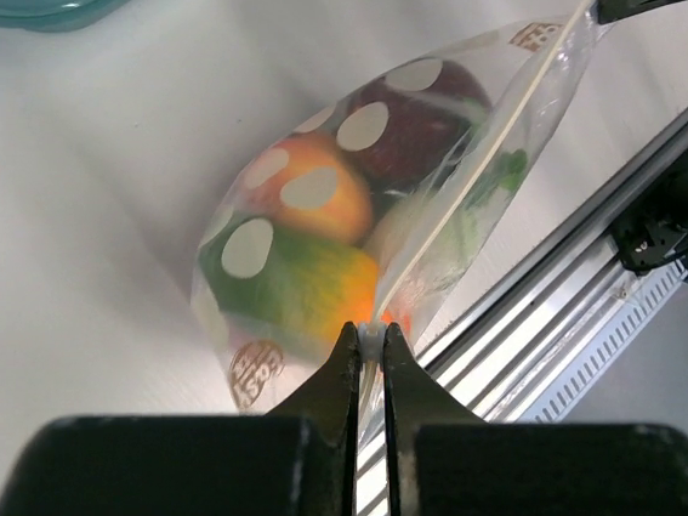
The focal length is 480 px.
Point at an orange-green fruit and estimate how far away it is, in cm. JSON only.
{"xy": [300, 181], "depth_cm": 24.1}
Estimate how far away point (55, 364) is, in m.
0.301
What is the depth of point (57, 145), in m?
0.300
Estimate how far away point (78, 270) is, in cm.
30.5
